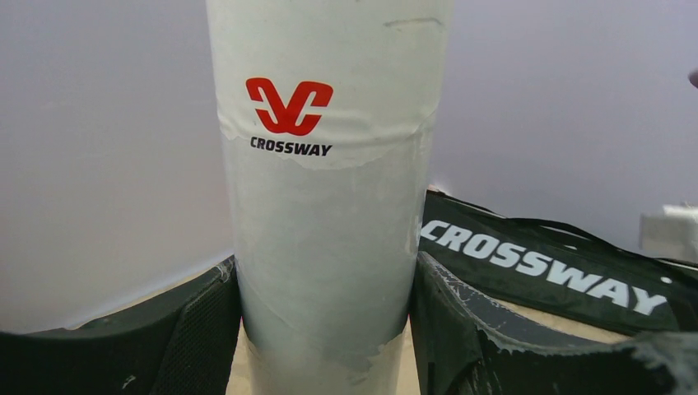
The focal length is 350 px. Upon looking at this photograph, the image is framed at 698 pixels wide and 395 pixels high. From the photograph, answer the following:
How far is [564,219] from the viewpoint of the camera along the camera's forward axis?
0.710m

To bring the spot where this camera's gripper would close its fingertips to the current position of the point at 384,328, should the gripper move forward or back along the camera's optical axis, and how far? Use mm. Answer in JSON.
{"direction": "back", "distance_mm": 34}

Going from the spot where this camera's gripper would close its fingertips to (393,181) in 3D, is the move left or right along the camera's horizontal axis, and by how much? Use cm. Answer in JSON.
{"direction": "right", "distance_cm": 1.8}

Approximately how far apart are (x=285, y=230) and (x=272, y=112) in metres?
0.030

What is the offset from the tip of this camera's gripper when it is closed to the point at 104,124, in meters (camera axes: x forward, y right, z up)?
(0.296, -0.309, 0.122)

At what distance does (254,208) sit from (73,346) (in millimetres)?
48

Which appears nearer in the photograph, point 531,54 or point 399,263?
point 399,263

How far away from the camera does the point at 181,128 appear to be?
514 mm

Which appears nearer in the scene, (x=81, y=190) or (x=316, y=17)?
(x=316, y=17)

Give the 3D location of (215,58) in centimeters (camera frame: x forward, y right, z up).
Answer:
(8.6, -3.4, 3.5)

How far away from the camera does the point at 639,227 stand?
24.45 inches

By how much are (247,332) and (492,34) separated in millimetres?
762

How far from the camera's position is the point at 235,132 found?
88 millimetres

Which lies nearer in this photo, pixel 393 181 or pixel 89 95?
pixel 393 181

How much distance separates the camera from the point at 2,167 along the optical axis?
0.392 m

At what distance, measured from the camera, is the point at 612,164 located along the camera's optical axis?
2.040 ft

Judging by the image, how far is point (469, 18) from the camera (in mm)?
726

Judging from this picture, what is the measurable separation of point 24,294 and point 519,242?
730 millimetres

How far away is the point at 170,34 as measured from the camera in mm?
460

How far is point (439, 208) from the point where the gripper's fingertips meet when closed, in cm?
58.3

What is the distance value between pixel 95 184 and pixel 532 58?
2.464 feet

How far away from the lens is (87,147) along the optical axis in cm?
44.0

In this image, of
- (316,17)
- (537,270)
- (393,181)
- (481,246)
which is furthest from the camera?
(481,246)

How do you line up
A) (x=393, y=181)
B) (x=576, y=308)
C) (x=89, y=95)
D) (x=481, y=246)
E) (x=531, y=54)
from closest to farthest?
(x=393, y=181) < (x=89, y=95) < (x=576, y=308) < (x=481, y=246) < (x=531, y=54)

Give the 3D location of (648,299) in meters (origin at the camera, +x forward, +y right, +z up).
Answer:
(0.507, 0.426, -0.144)

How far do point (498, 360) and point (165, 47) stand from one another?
533 millimetres

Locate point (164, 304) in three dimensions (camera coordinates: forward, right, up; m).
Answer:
(0.088, -0.048, -0.026)
